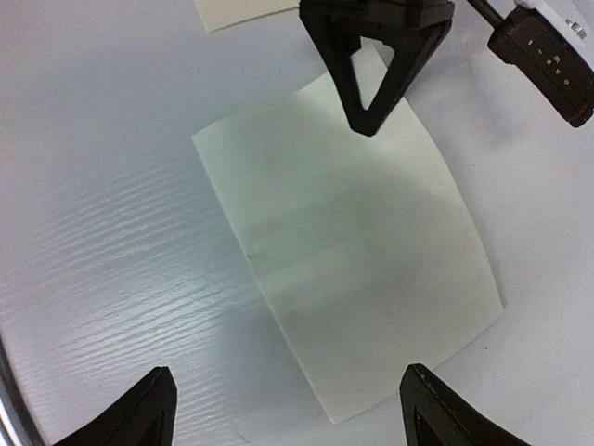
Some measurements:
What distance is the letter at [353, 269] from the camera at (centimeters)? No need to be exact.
17 cm.
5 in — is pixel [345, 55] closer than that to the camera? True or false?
False
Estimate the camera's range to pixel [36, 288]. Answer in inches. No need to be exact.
Looks like 6 in.
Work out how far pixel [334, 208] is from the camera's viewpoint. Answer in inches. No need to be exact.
It's roughly 7 in from the lens.
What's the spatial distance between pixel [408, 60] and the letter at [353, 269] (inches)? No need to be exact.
~4 in
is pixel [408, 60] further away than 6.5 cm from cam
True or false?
True
